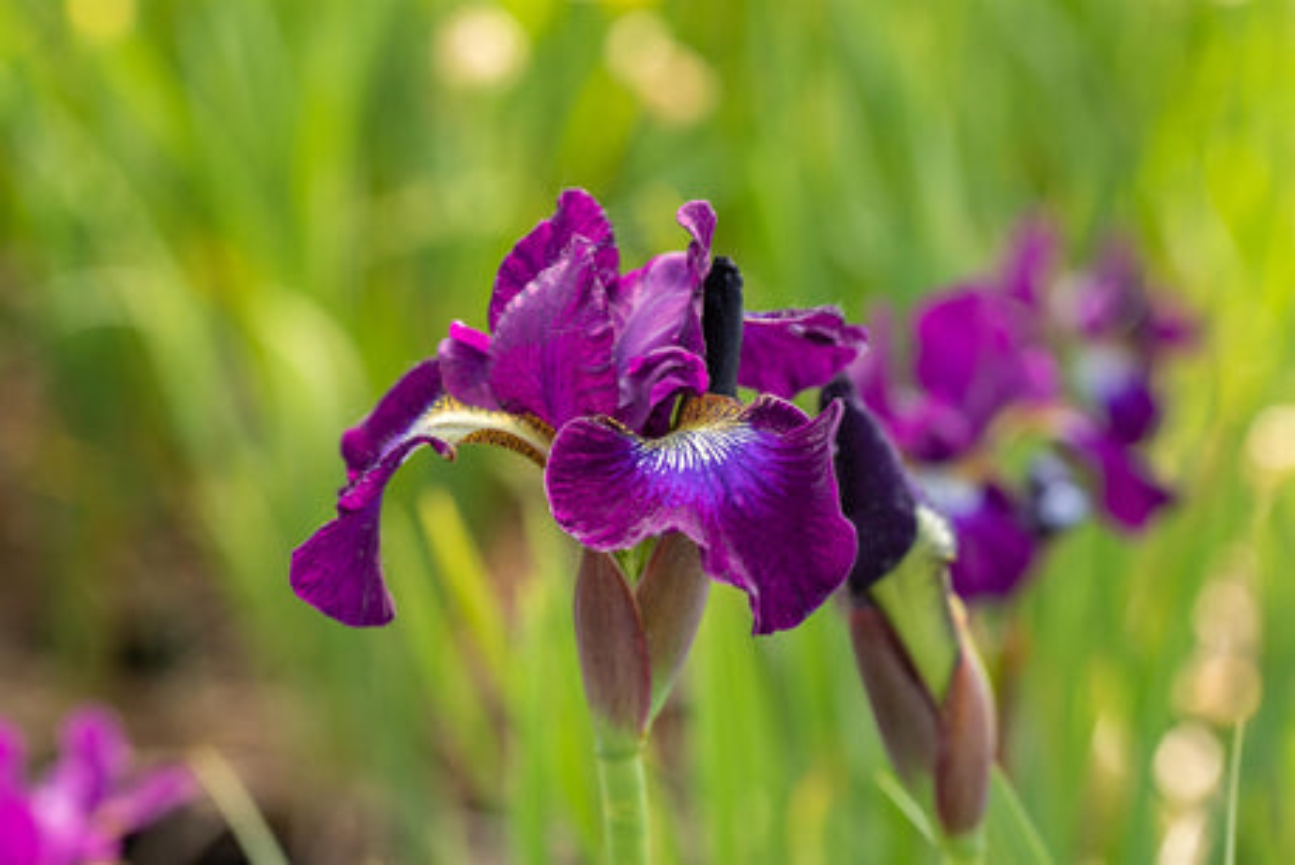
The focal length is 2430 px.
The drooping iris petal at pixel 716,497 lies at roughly 340 mm from the camera.
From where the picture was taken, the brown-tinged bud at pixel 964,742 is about 404 mm away.
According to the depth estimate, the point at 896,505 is 399 mm from the camera.
